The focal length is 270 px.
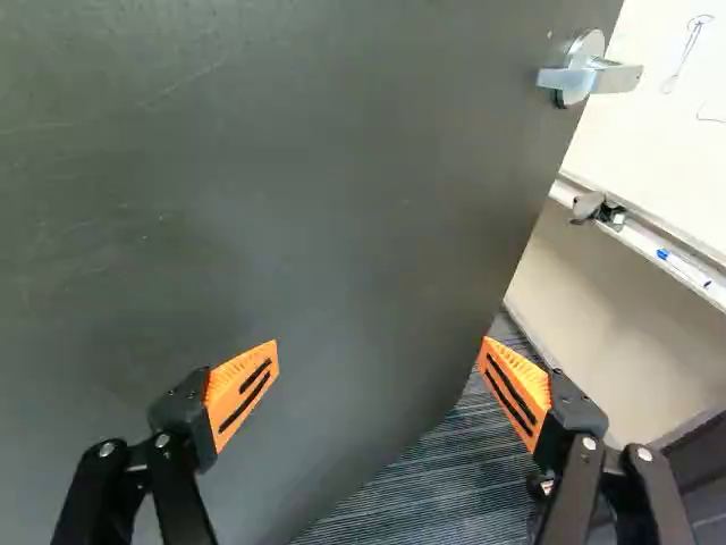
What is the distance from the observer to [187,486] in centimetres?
8.8

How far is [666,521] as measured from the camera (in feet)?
0.244

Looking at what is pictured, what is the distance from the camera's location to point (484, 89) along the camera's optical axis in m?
0.279

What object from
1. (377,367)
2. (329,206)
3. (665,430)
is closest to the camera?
(329,206)

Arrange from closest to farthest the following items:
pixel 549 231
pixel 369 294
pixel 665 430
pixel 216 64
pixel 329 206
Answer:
pixel 216 64, pixel 329 206, pixel 369 294, pixel 665 430, pixel 549 231

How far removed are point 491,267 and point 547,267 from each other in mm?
805

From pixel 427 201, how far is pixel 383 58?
0.483 feet

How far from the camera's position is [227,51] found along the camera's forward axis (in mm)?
160

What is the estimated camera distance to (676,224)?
0.587 metres

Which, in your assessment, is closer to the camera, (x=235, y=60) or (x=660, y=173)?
(x=235, y=60)

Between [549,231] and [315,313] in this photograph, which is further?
[549,231]

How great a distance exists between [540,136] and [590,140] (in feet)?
1.969

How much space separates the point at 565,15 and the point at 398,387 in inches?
24.25

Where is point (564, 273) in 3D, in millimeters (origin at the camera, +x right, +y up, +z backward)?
(752, 43, -1056)

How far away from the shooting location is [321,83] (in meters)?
0.196

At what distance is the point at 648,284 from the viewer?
758 mm

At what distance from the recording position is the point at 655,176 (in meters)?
0.616

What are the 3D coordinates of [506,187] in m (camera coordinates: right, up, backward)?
(0.197, 0.142, -0.399)

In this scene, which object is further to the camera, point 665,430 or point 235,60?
point 665,430

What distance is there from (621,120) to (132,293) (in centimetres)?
104.1

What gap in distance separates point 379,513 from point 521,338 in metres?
0.925

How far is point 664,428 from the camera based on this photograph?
73.9 cm

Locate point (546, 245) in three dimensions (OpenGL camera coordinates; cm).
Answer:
(73.7, 16.3, -114.4)
